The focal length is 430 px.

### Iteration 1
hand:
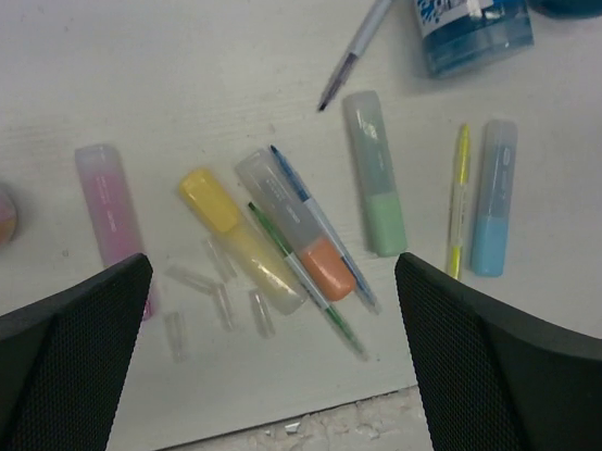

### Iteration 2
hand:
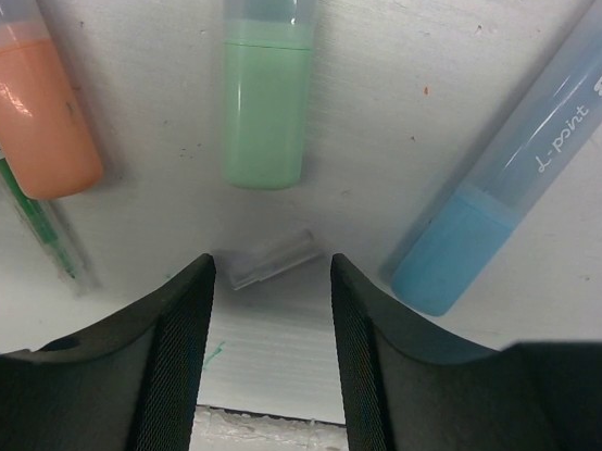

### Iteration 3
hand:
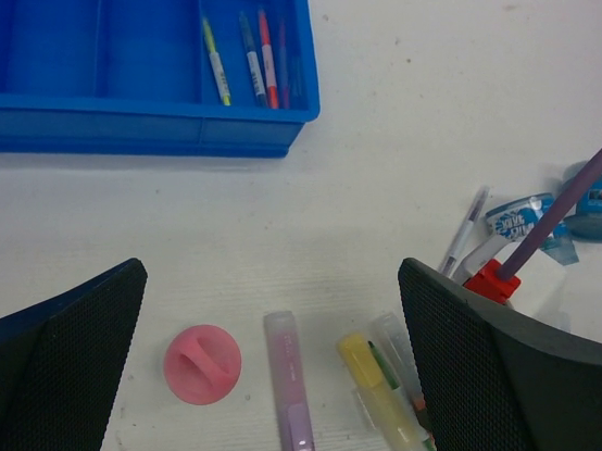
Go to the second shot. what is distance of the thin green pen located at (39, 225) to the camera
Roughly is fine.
I'd say 137 mm.
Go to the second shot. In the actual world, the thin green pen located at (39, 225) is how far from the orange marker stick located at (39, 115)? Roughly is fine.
44 mm
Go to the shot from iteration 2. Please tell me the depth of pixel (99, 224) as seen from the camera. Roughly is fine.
Close to 141 mm.
